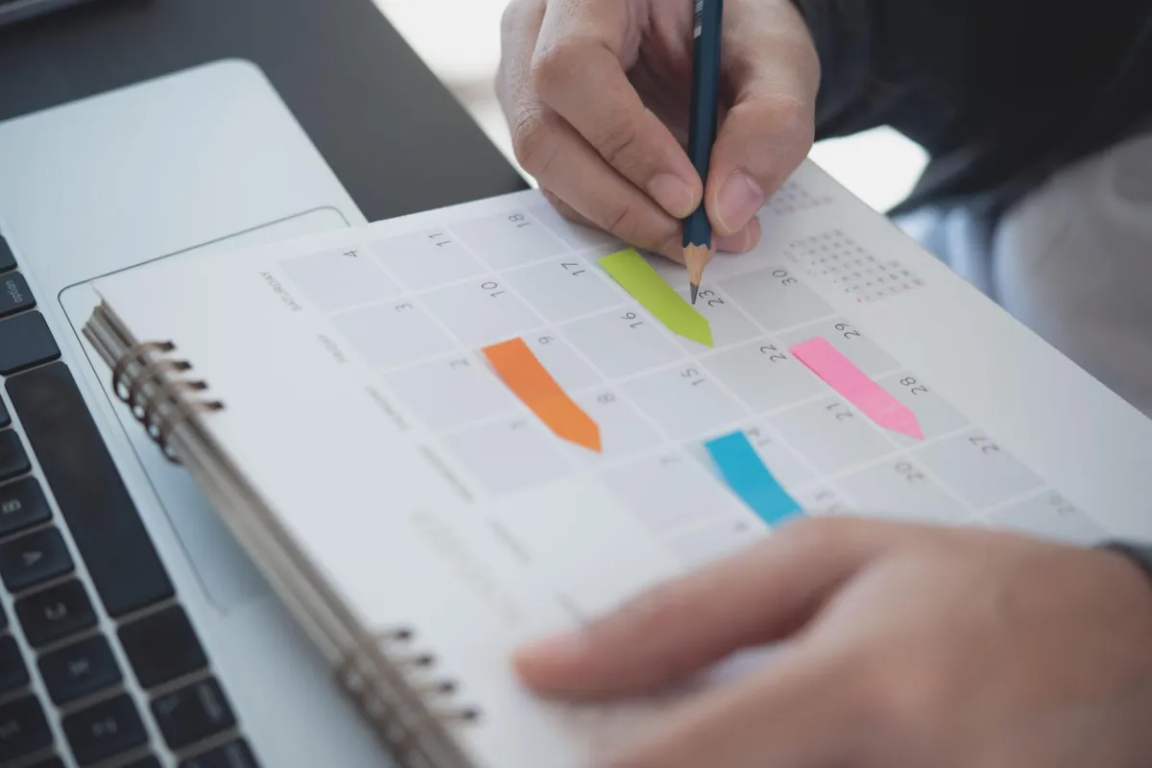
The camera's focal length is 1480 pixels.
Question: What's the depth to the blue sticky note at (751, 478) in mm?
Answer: 370

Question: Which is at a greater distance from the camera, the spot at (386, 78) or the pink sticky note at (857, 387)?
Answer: spot at (386, 78)

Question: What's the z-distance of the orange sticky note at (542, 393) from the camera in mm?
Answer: 385

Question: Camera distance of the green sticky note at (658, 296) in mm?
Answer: 425

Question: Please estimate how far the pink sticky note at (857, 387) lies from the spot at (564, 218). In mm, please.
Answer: 108

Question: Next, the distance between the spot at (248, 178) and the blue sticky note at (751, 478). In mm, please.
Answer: 201

